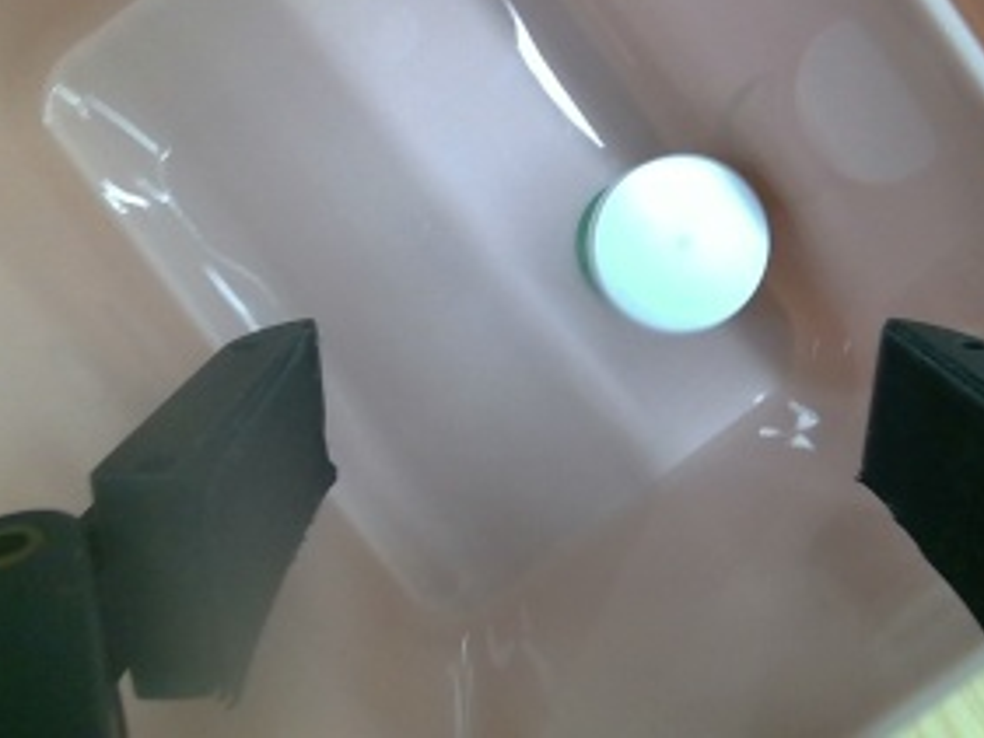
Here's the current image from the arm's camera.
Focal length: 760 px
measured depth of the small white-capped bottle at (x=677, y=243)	0.171 m
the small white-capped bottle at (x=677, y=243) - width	0.040 m
